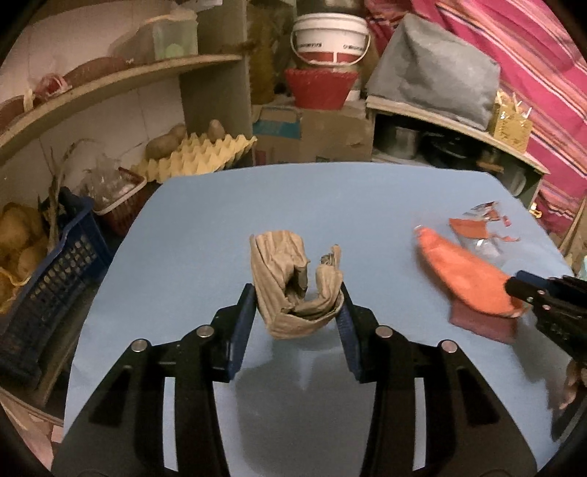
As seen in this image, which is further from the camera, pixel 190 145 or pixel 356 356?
pixel 190 145

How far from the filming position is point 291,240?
0.12 meters

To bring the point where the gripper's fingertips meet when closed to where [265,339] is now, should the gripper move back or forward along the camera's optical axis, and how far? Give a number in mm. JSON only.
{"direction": "forward", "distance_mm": 26}

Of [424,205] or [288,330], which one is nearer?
[288,330]

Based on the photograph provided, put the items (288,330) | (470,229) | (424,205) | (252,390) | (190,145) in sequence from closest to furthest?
(288,330) < (252,390) < (470,229) < (424,205) < (190,145)

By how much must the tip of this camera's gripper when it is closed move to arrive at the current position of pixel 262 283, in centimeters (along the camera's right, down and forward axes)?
(-1.5, -1.1, -2.3)

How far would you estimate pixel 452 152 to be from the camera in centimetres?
61.6

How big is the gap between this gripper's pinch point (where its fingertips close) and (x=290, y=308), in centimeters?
3.2

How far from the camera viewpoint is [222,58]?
40.7 centimetres

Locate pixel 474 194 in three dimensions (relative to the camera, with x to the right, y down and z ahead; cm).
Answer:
(32.2, -7.1, 30.3)

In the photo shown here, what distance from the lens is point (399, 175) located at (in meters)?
0.33

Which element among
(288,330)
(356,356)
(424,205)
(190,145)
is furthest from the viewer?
(190,145)

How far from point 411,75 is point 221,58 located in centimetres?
63.0

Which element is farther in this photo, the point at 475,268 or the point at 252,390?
the point at 475,268

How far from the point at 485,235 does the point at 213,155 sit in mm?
583

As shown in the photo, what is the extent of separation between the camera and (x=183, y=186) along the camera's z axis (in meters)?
0.33

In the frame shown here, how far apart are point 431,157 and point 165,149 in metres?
0.88

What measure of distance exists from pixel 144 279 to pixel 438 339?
283mm

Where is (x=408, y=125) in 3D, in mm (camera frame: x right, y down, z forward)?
(412, -389, 672)

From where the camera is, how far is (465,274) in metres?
0.17

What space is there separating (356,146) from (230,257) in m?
0.49

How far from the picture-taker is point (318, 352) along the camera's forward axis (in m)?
0.15

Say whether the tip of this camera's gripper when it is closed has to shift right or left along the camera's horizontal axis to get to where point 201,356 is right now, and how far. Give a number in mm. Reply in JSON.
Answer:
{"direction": "left", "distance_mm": 30}

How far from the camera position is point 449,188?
31.3 centimetres

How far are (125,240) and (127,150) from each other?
0.41 m

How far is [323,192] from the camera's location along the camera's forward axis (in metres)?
0.29

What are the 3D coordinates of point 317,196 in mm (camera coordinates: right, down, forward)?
(31, -49, 288)
